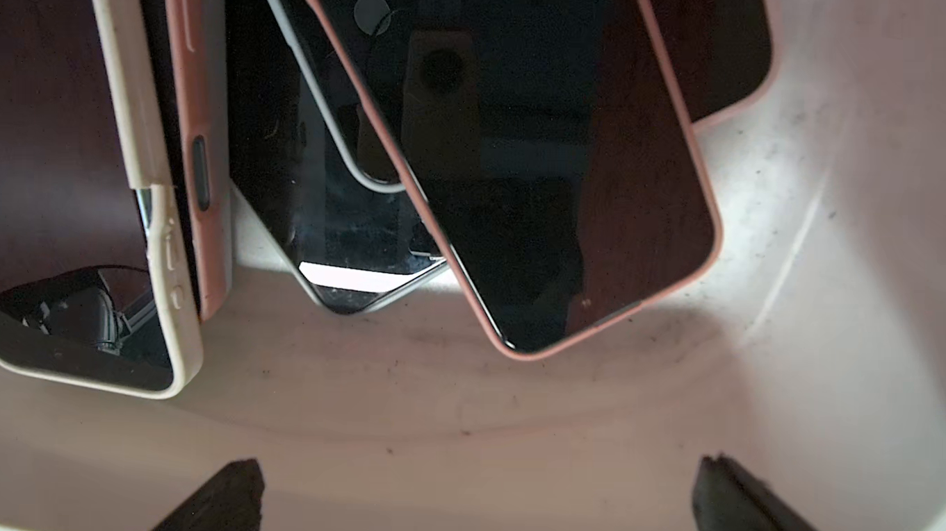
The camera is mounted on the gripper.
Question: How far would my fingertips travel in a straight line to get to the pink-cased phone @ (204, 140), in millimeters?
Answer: 117mm.

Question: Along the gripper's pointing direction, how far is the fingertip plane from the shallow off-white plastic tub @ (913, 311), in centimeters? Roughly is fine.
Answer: 3cm.

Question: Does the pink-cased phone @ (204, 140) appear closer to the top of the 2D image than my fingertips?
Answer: Yes.

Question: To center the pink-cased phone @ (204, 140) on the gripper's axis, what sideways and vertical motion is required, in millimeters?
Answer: 80mm left, 47mm up.

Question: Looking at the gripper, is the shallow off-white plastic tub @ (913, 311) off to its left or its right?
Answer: Right.

